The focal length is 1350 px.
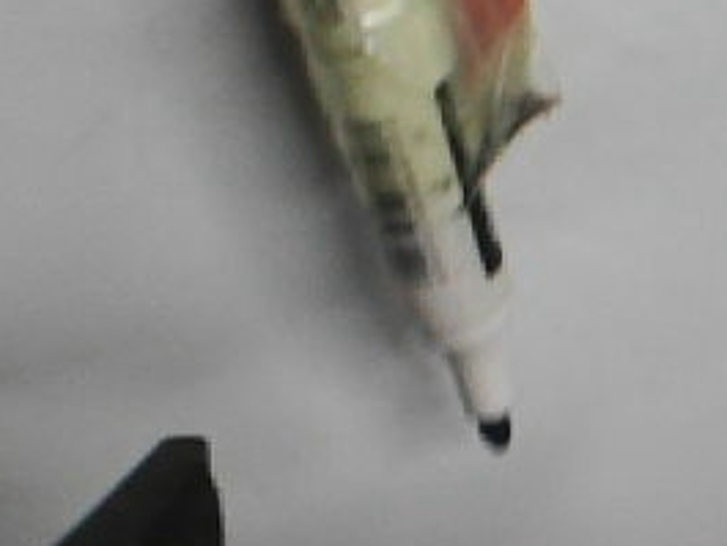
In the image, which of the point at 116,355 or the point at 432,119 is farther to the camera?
the point at 116,355

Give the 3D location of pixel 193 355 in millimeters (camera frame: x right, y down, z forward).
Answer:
(-23, 11, 190)

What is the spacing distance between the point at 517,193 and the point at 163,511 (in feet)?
0.305

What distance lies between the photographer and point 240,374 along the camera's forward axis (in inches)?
7.58

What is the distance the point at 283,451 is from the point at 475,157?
0.063 m

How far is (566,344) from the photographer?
19.7 centimetres

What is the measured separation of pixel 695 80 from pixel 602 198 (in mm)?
21

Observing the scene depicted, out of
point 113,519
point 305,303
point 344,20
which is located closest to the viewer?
point 113,519

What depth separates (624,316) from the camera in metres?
0.196

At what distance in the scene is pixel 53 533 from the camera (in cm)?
20.3

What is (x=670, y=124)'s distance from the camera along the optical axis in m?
0.180

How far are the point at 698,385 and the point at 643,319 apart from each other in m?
0.016

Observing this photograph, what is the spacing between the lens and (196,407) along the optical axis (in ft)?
0.638

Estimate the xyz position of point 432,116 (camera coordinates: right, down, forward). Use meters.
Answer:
(0.007, -0.017, 0.148)

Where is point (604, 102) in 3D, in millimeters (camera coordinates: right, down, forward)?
(32, -23, 177)

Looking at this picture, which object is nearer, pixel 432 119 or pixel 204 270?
pixel 432 119

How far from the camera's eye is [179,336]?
0.188 meters

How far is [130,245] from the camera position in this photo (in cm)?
18.0

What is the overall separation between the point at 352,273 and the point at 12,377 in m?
0.047

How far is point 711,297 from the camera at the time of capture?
7.72 inches

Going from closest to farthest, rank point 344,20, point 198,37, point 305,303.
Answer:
point 344,20 → point 198,37 → point 305,303

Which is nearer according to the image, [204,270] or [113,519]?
[113,519]
